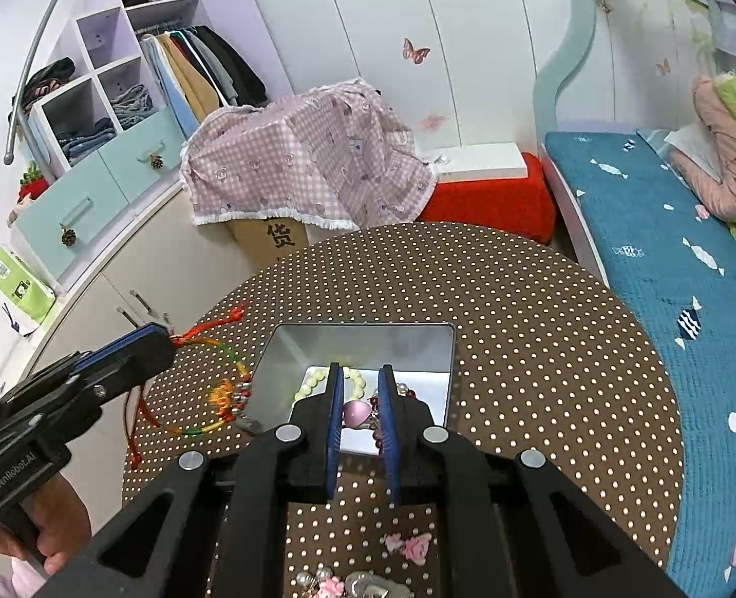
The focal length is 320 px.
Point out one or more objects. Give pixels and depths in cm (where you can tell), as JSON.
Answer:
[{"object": "metal tin", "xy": [359, 350], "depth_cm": 25.0}, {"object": "pink-stone ring", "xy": [356, 414]}]

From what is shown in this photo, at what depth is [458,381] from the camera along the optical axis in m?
0.24

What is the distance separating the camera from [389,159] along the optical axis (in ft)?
3.89

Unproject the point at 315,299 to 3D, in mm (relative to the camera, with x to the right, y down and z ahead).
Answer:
(-62, 0, 367)

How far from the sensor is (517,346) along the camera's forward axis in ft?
0.81

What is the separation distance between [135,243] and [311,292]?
2.528 ft

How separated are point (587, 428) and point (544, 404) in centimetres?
4.2

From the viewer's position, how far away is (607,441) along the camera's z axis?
16.4 centimetres

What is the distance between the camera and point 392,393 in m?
0.10

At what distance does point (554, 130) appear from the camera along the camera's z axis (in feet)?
3.60

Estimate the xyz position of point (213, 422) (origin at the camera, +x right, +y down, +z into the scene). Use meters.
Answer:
(-0.156, 0.126, 0.277)

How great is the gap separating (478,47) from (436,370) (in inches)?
54.20

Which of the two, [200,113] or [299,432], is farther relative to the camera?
[200,113]

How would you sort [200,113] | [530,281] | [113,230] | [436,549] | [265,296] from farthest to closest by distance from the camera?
[200,113]
[113,230]
[265,296]
[530,281]
[436,549]

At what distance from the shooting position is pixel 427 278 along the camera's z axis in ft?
1.11

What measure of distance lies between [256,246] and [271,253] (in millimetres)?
70

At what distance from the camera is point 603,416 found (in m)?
0.18

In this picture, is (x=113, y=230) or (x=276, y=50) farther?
(x=276, y=50)
